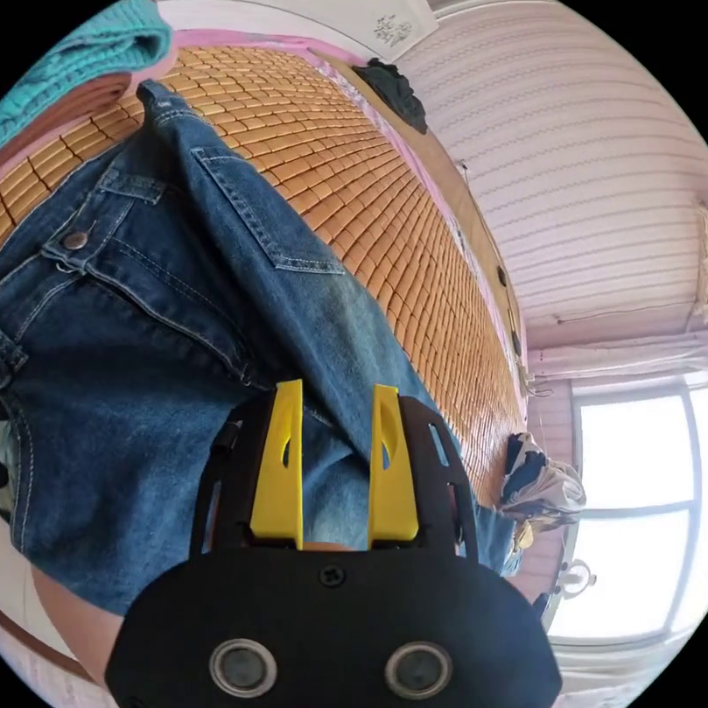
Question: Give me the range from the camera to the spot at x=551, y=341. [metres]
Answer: about 2.042m

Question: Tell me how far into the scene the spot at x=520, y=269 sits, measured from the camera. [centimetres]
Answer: about 178.6cm

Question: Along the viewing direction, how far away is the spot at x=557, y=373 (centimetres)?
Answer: about 186.3cm

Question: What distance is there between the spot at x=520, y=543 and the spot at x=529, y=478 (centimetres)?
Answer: about 26.0cm

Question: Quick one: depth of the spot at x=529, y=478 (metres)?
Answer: about 0.756m

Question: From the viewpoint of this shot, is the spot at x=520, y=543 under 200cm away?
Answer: yes

